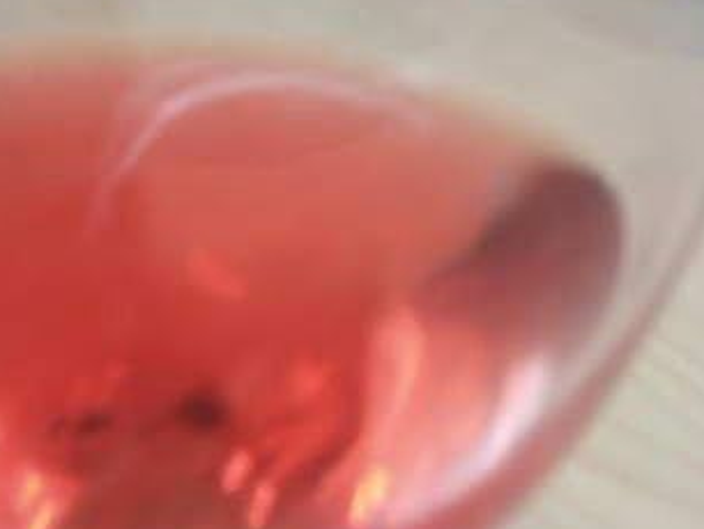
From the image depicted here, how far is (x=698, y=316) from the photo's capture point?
0.315 meters

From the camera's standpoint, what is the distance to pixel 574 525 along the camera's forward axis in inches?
9.39

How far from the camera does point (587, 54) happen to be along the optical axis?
49.9 centimetres

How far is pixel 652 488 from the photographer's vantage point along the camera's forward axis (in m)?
0.251

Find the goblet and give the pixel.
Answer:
[120,364]

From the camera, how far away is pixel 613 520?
241mm

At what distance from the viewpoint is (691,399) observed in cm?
28.1

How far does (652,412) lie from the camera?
0.275 meters

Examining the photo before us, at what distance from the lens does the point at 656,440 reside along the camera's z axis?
26.6 cm
